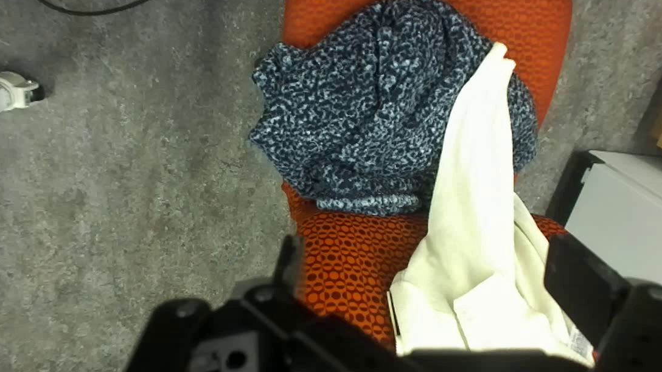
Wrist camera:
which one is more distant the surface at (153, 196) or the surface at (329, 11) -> Ranking the surface at (153, 196) and the surface at (329, 11) by depth, the farther comes out as the surface at (153, 196).
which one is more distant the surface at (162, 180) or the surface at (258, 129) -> Ranking the surface at (162, 180) and the surface at (258, 129) by depth, the farther comes out as the surface at (162, 180).
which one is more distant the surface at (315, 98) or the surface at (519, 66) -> Ranking the surface at (315, 98) and the surface at (519, 66) by depth, the farther comes out as the surface at (519, 66).
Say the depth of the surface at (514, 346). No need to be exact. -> The distance from the camera to the surface at (514, 346) is 55 centimetres.
